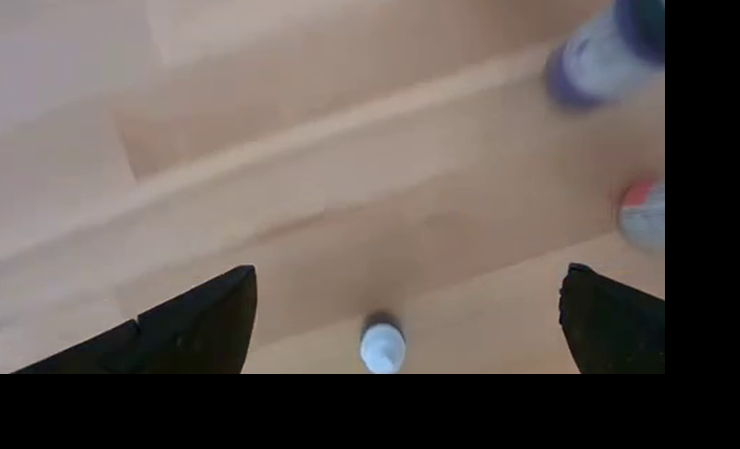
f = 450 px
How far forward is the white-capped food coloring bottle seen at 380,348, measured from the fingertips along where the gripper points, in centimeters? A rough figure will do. 5 centimetres
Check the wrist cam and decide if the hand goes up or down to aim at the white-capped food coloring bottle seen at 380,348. down
